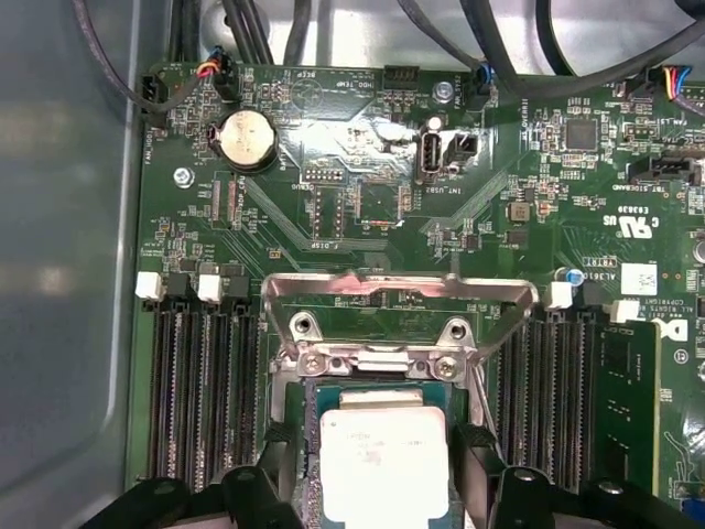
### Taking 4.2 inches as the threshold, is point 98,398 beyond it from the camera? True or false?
true

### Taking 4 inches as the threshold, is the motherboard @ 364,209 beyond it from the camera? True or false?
true

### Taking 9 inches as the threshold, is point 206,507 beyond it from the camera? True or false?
false

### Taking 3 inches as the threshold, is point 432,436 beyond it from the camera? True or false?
true

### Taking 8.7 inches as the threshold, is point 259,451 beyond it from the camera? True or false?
false

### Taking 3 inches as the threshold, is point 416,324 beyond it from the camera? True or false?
true

